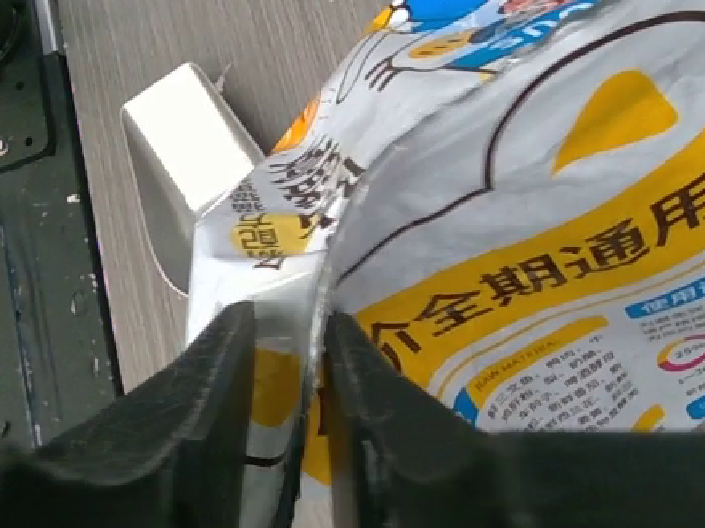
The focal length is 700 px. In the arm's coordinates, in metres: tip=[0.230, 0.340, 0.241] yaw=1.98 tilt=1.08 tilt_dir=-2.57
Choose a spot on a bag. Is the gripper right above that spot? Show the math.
Bag: at (639, 177)
Going straight down, the gripper lands at: (281, 321)
Error right in the picture: about 0.077 m
Error up in the picture: about 0.031 m
Picture right, in the arm's axes = (cos(yaw), sin(yaw)) = (cos(1.98), sin(1.98)) = (-0.398, 0.917)
Picture up, in the arm's axes = (-sin(yaw), cos(yaw)) = (-0.917, -0.398)
Move = error right * picture right + error up * picture up = 0.077 * (-0.398, 0.917) + 0.031 * (-0.917, -0.398) = (-0.059, 0.058) m
Target = tip + move = (0.230, 0.340) + (-0.059, 0.058) = (0.171, 0.398) m
Length of the move = sqrt((-0.059)^2 + 0.058^2) = 0.083 m
Lined up (within 0.02 m)? 0.083 >= 0.02, so no
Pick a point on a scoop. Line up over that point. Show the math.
Scoop: at (180, 162)
Going straight down, the gripper lands at: (281, 321)
Error right in the picture: about -0.124 m
Error up in the picture: about 0.104 m
Picture right, in the arm's axes = (cos(yaw), sin(yaw)) = (cos(1.98), sin(1.98)) = (-0.398, 0.917)
Picture up, in the arm's axes = (-sin(yaw), cos(yaw)) = (-0.917, -0.398)
Move = error right * picture right + error up * picture up = -0.124 * (-0.398, 0.917) + 0.104 * (-0.917, -0.398) = (-0.046, -0.155) m
Target = tip + move = (0.230, 0.340) + (-0.046, -0.155) = (0.184, 0.185) m
Length of the move = sqrt((-0.046)^2 + (-0.155)^2) = 0.162 m
Already lined up (within 0.02 m)? 0.162 >= 0.02, so no
